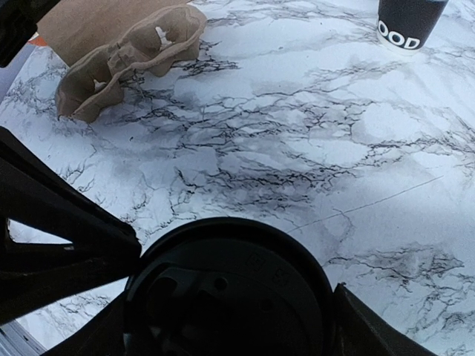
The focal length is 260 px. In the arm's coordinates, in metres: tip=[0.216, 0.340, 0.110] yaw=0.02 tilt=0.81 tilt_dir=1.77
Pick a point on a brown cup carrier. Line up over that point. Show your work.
Brown cup carrier: pixel (164, 38)
Where the gripper would land: (234, 305)
Offset right in the image: about -0.109 m
Offset up in the image: about 0.291 m
Image right, in the arm's axes = (cos(yaw), sin(yaw)) = (cos(0.02), sin(0.02)) = (1.000, 0.020)
Image up, in the arm's axes = (-sin(yaw), cos(yaw)) = (-0.020, 1.000)
Move = offset right * image right + offset up * image up = -0.109 * (1.000, 0.020) + 0.291 * (-0.020, 1.000) = (-0.115, 0.289) m
New position = tip + move = (0.216, 0.340) + (-0.115, 0.289) = (0.101, 0.629) m
Length of the move = sqrt((-0.115)^2 + 0.289^2) = 0.311 m
Lined up to begin with (within 0.02 m)? 0.311 >= 0.02, so no
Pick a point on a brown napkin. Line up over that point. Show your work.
Brown napkin: pixel (78, 26)
Where the gripper would land: (234, 305)
Offset right in the image: about -0.237 m
Offset up in the image: about 0.322 m
Image right, in the arm's axes = (cos(yaw), sin(yaw)) = (cos(0.02), sin(0.02)) = (1.000, 0.020)
Image up, in the arm's axes = (-sin(yaw), cos(yaw)) = (-0.020, 1.000)
Move = offset right * image right + offset up * image up = -0.237 * (1.000, 0.020) + 0.322 * (-0.020, 1.000) = (-0.243, 0.317) m
New position = tip + move = (0.216, 0.340) + (-0.243, 0.317) = (-0.027, 0.657) m
Length of the move = sqrt((-0.243)^2 + 0.317^2) = 0.399 m
Lined up to begin with (within 0.02 m)? 0.399 >= 0.02, so no
